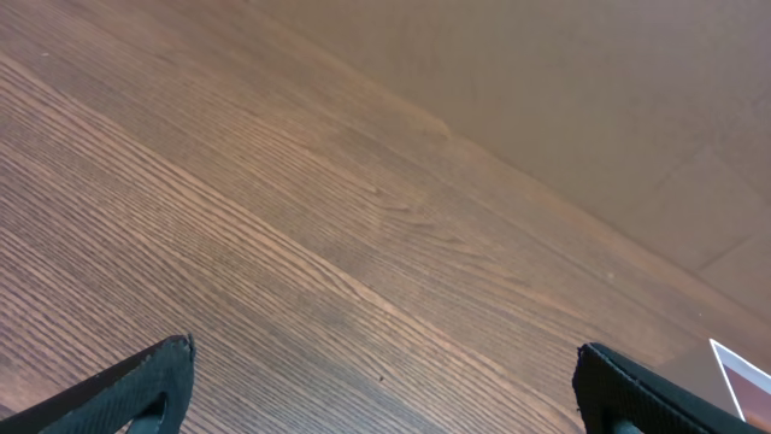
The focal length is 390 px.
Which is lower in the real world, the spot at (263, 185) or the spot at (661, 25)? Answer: The spot at (263, 185) is lower.
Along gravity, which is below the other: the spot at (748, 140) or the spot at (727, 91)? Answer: The spot at (748, 140) is lower.
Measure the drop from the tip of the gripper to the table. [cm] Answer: I'd estimate 15.2 centimeters.
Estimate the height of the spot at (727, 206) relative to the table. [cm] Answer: It's 10.9 centimeters up.
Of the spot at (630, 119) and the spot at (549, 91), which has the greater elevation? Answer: It's the spot at (630, 119).
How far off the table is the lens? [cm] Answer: The camera is at 23.4 centimeters.
